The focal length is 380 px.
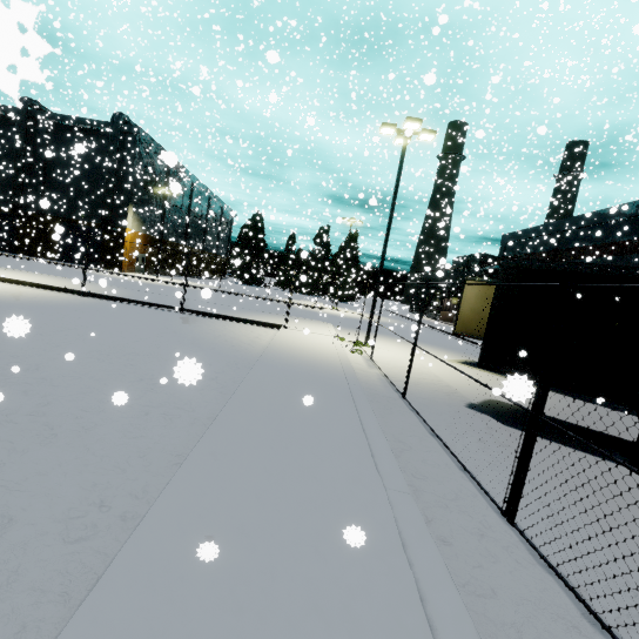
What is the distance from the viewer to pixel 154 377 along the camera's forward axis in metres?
7.85

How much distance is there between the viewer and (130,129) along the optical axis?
39.9 m

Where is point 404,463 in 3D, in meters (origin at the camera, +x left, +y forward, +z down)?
(-1.33, 5.95, 2.28)

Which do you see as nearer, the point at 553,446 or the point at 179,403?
the point at 179,403

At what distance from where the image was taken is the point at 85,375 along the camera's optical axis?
721 centimetres

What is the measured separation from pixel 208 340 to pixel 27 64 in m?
12.8

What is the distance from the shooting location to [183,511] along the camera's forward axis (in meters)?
3.55

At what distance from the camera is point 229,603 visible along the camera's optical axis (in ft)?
8.69

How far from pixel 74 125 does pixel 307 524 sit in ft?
167

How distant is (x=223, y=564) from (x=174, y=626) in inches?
24.8

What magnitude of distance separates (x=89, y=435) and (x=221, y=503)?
2452mm

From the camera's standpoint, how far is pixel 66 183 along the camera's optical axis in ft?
135

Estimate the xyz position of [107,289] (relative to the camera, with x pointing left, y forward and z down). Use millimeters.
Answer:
(12694, 21763, -1759)

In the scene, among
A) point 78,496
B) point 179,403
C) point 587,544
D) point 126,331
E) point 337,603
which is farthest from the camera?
point 126,331

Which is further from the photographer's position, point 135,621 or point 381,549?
point 381,549

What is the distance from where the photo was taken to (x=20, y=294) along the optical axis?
15537 millimetres

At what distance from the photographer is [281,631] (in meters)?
2.52

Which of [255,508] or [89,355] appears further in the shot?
[89,355]

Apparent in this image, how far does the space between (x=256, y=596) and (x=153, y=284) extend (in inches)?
1411

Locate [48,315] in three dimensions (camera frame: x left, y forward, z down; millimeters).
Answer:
(9235, 12259, -126)

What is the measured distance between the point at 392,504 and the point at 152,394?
480cm

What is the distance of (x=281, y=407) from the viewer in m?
7.06

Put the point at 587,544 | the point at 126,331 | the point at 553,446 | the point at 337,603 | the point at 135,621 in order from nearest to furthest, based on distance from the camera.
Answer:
1. the point at 135,621
2. the point at 337,603
3. the point at 587,544
4. the point at 553,446
5. the point at 126,331
